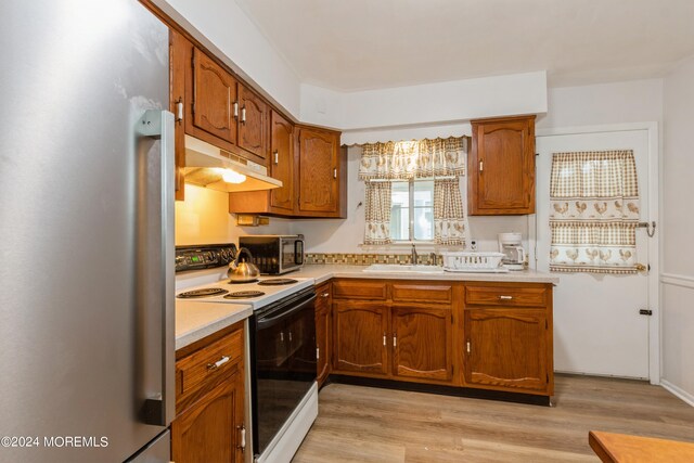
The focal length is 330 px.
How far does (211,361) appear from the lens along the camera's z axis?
1219 millimetres

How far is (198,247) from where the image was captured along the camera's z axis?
2068 millimetres

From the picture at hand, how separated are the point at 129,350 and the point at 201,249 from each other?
61.0 inches

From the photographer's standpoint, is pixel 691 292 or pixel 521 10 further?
pixel 691 292

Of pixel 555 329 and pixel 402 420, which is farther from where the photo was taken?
pixel 555 329

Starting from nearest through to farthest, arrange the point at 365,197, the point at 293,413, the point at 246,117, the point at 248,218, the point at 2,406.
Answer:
the point at 2,406 → the point at 293,413 → the point at 246,117 → the point at 248,218 → the point at 365,197

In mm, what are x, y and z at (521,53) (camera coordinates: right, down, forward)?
(1262, -1290, 2398)

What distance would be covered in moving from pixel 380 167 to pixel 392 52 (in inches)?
41.0

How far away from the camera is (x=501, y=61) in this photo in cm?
250

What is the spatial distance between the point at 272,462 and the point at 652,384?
3.03 metres

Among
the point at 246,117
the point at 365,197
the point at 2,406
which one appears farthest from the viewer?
the point at 365,197

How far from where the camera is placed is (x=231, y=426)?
134cm

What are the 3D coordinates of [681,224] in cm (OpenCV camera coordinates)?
(252, -5, 249)

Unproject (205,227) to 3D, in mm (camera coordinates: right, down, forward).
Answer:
(-928, -28, 2170)

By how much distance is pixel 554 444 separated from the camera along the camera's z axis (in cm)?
192

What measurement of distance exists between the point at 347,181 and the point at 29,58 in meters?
2.92

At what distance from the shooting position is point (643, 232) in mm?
2744

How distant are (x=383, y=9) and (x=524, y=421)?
272 cm

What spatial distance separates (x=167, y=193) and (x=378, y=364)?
232cm

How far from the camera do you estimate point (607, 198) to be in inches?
111

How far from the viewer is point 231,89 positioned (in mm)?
1990

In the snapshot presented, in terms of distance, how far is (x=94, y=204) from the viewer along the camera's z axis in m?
0.55

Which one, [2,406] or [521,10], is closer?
[2,406]
